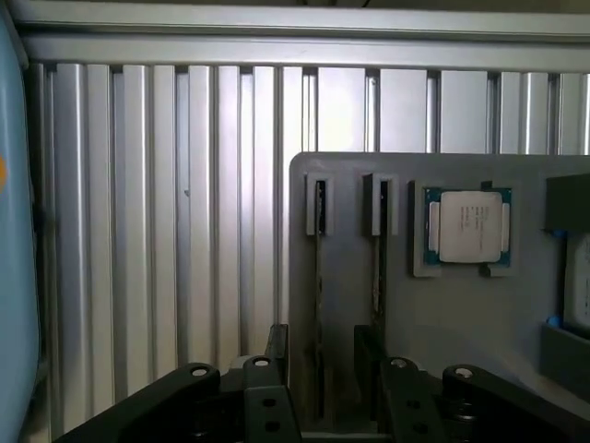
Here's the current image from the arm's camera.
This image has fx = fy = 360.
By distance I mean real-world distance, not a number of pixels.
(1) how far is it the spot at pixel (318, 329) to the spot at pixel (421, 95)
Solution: Roughly 6.3 inches
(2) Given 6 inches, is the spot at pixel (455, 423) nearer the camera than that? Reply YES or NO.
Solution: YES
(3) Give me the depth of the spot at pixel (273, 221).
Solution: Roughly 9.1 inches
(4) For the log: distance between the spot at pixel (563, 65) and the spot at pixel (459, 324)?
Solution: Roughly 7.2 inches
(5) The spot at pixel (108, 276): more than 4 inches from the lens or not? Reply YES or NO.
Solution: YES
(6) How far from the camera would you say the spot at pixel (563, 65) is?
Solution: Roughly 9.2 inches
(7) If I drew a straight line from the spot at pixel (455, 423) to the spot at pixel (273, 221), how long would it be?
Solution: Roughly 6.2 inches
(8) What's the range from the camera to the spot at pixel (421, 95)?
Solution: Roughly 9.1 inches
